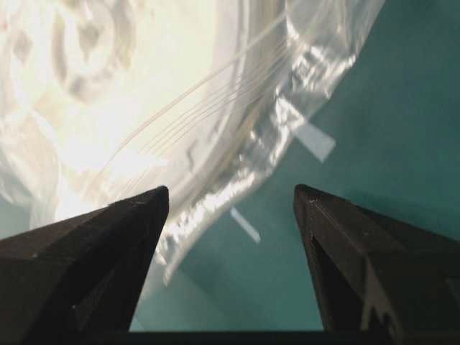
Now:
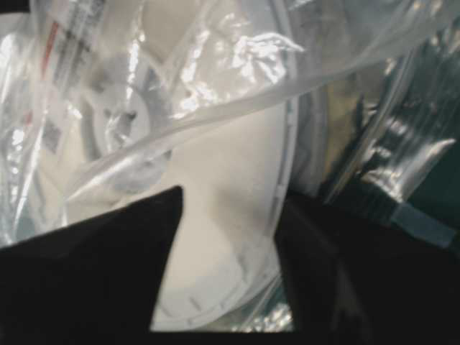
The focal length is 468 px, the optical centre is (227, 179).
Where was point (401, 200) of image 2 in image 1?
[304, 116]
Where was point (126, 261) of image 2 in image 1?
on the gripper
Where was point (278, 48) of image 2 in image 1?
out of view
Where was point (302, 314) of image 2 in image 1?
on the gripper
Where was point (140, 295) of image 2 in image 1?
on the gripper
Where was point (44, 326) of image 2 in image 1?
on the gripper
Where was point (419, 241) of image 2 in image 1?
on the gripper
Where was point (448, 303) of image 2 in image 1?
on the gripper
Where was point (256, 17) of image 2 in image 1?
out of view
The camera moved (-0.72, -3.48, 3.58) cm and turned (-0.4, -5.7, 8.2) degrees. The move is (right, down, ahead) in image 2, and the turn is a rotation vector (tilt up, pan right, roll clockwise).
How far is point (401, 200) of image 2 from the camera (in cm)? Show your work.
Match in image 1: (304, 116)
Lens distortion: small
Corrected for the turn = (304, 116) rotated by (0.4, 5.7, -8.2) degrees = (342, 97)
Parallax in y = 97 - 200 = -103 px
Pixels from centre = 97 - 179 = -82 px
Depth = (focal length * move down - pixels from centre * move ahead) / parallax = (468 * (-3.48) - (-82) * 3.58) / (-103) = (-1628.64 - (-293.56)) / (-103) = -1335.08 / (-103) = 13.0 cm
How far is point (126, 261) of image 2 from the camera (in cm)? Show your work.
Match in image 1: it moves with the camera, so can't triangulate
Depth ≈ 10.5 cm
